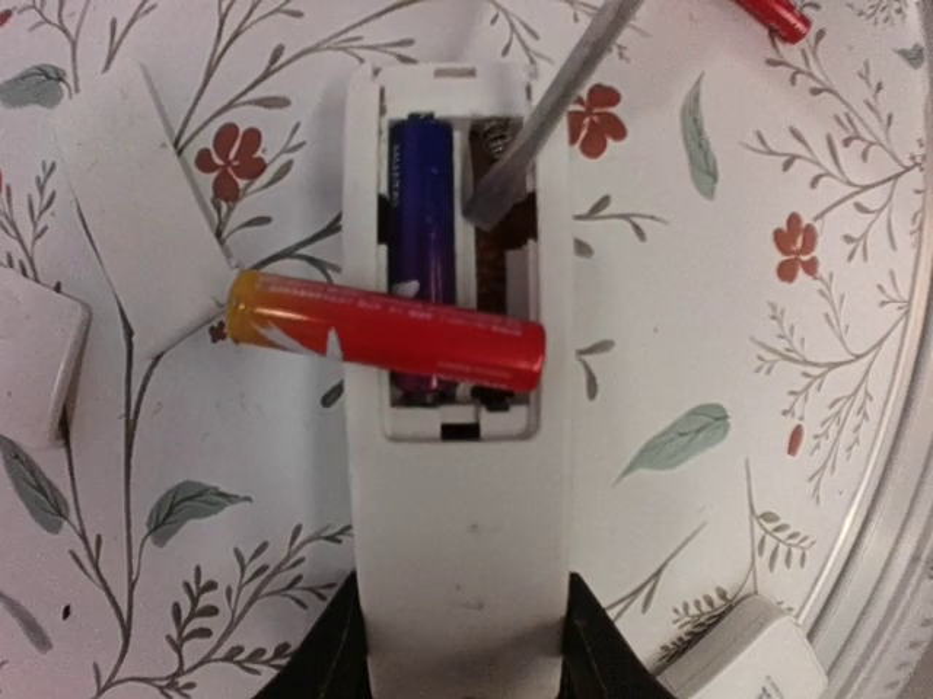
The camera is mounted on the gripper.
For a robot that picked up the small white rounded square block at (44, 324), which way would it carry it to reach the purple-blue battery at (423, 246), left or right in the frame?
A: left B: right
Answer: B
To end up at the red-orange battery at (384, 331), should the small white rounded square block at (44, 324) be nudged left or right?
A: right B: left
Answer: A
